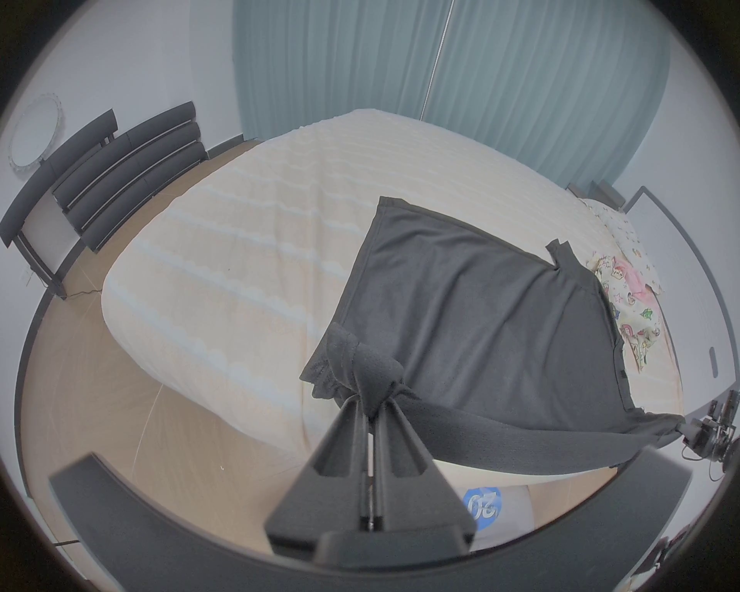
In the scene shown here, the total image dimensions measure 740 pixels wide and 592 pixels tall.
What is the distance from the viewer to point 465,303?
227 millimetres

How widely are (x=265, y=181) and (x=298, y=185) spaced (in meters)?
0.069

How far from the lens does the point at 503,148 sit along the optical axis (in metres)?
1.086

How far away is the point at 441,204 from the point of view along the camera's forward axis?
1.174 ft

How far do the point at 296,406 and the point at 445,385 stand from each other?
136 millimetres

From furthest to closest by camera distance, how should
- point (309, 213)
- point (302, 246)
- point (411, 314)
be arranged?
point (309, 213)
point (302, 246)
point (411, 314)

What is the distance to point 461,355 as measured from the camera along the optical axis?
190 mm

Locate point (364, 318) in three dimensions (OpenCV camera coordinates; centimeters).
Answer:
(-0.5, 2.3, 20.2)

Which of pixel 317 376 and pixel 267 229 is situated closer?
pixel 317 376

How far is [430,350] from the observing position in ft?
0.616

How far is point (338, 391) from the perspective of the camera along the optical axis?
0.157 m

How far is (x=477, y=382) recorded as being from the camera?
0.580 ft

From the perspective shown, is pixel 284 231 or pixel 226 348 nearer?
pixel 226 348

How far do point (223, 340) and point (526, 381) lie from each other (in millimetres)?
329

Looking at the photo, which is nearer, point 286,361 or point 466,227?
point 286,361

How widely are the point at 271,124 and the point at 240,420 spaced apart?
233.6 cm

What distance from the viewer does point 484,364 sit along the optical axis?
0.188 m

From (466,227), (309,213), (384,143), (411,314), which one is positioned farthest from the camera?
(384,143)

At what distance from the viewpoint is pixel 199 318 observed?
174mm

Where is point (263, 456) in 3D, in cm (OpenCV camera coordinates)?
(-28.7, 43.7, 41.4)

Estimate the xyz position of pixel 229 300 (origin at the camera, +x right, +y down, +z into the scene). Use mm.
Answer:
(-152, 6, 191)

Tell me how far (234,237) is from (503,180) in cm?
79.2

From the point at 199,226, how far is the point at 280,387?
0.274 meters
